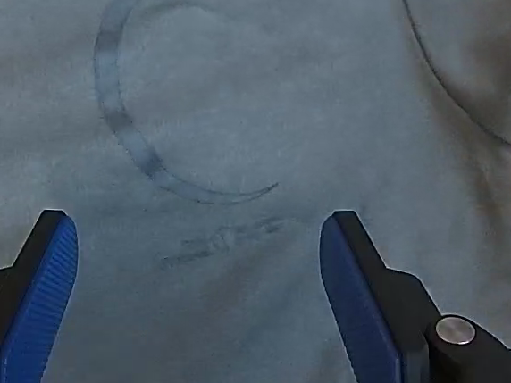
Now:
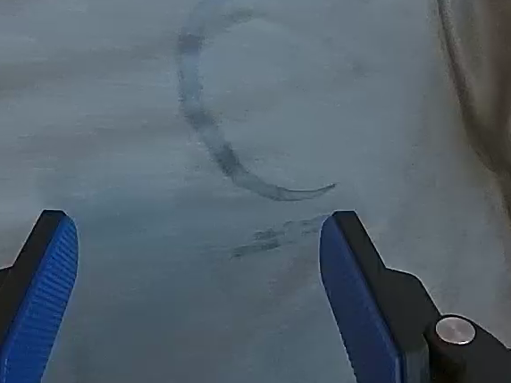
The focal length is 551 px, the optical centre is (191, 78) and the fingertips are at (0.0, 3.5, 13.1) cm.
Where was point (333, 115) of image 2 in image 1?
[274, 108]
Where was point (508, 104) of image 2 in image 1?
[481, 88]
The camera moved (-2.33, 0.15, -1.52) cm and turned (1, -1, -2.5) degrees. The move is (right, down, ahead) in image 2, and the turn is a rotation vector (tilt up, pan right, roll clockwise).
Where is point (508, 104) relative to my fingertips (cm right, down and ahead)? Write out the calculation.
Match in image 1: (481, 88)
Lens distortion: too large to triangulate
Estimated depth ~ 24.0 cm
Right of the camera ~ 15.7 cm
Down from the camera ~ 1.3 cm
From the fingertips = (right, down, depth) - fingertips = (15.7, 1.3, 24.0) - (0.0, 3.5, 13.1) = (15.7, -2.2, 10.9) cm
Is that point where the fingertips would close? no
